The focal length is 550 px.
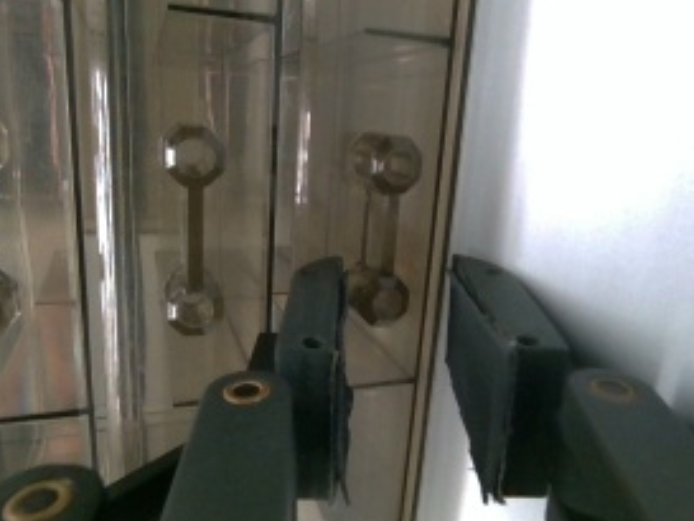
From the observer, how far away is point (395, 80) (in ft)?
0.340

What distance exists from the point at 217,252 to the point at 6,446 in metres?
0.051

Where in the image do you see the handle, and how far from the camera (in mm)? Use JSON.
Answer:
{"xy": [382, 184], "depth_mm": 103}

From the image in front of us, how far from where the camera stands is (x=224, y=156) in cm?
8.9

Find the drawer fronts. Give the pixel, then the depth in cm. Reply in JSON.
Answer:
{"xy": [184, 44], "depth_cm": 9.0}

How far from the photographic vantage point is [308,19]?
9.6 cm

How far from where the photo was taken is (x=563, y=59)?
0.281ft

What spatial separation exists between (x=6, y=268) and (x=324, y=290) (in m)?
0.052

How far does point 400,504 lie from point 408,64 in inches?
3.94

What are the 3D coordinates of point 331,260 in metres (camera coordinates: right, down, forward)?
(-0.003, 0.000, 0.101)

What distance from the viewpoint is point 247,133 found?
96mm

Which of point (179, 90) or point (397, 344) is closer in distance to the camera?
point (179, 90)

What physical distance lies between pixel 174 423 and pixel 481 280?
63 mm

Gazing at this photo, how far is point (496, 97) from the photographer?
0.101 m

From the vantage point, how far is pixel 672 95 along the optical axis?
0.226ft

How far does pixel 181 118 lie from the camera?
0.304ft

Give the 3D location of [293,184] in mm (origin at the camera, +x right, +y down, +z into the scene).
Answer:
(-10, -14, 102)

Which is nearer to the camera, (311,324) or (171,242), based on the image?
(311,324)

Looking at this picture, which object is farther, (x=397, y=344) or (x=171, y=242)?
(x=397, y=344)
